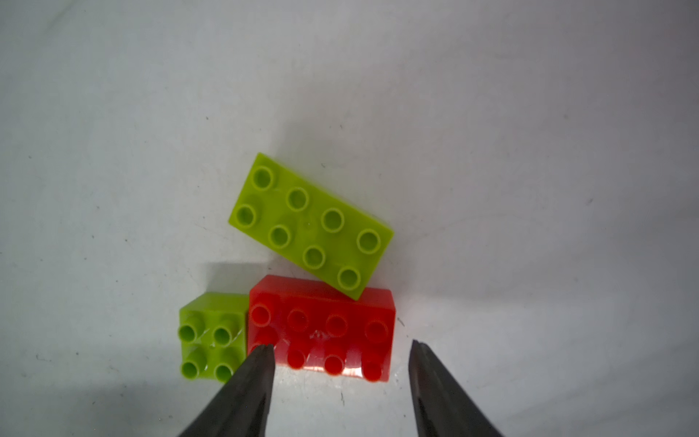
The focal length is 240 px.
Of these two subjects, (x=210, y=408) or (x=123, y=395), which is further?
(x=123, y=395)

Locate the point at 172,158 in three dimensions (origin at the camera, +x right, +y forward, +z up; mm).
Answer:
(-86, 126, 28)

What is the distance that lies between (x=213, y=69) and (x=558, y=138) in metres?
0.16

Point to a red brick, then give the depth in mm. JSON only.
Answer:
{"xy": [321, 328], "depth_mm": 108}

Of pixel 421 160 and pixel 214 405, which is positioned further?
pixel 421 160

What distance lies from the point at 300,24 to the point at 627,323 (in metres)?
0.20

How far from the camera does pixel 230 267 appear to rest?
0.424ft

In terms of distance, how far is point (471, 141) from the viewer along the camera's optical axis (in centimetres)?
11.2

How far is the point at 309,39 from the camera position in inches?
4.47

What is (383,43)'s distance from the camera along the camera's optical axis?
0.11 metres

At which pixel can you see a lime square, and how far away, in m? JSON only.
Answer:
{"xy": [212, 337], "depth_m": 0.108}

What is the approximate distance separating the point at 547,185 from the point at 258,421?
146mm

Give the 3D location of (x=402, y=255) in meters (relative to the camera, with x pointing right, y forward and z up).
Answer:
(0.031, 0.120, -0.017)

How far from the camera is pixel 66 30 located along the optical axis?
0.12m

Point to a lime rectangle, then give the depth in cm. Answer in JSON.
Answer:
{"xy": [310, 224], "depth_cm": 10.4}

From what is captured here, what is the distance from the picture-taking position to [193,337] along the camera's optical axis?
0.11 meters

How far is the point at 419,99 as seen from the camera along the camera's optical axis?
112mm

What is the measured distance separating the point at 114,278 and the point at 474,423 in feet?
0.58

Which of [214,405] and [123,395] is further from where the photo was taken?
[123,395]

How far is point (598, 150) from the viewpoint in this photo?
107mm
